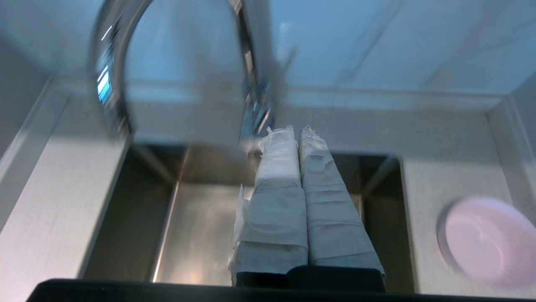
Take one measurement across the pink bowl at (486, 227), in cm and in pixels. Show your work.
Actual size ≈ 12.1 cm
Endpoints: (486, 197), (486, 283)
Apparent size = 283 - 197 = 86 px
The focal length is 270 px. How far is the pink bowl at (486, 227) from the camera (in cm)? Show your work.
Distance from the camera = focal length * actual size / apparent size = 270 * 12.1 / 86 = 38.0 cm
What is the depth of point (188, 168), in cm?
61.2
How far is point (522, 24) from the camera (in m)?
0.34
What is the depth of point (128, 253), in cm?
53.2
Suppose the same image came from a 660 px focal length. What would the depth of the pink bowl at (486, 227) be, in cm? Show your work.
Distance from the camera = focal length * actual size / apparent size = 660 * 12.1 / 86 = 92.9 cm
